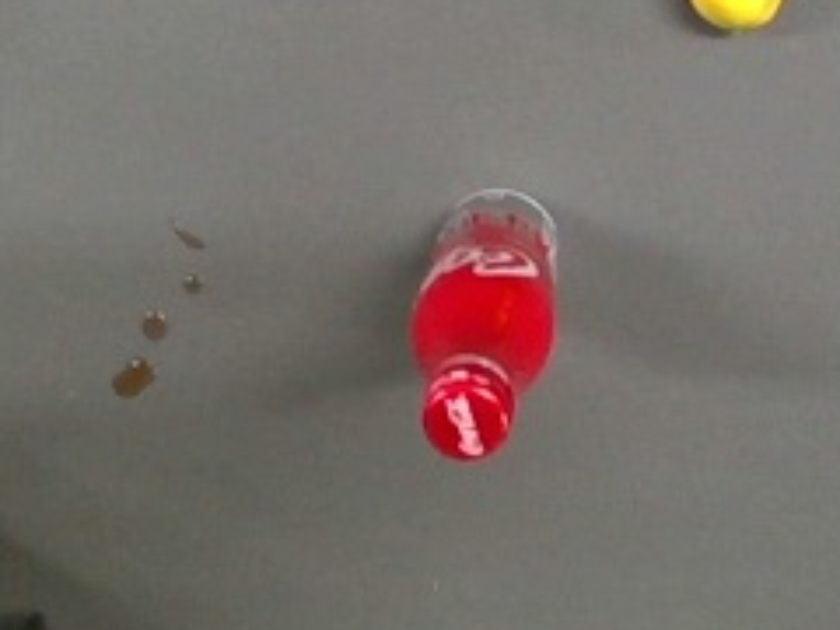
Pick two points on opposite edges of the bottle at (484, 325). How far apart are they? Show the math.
Actual size ≈ 5.1 cm
Edges: (411, 325), (554, 325)
Size in the image = 554 − 411 = 143 px
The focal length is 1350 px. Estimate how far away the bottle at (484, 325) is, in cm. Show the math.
Depth = focal length × actual size ÷ size in the image = 1350 × 5.1 ÷ 143 = 48.1 cm
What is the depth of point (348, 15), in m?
0.570
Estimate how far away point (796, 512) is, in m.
0.617
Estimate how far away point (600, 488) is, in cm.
61.7
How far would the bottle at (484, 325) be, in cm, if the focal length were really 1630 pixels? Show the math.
Depth = focal length × actual size ÷ size in the image = 1630 × 5.1 ÷ 143 = 58.1 cm
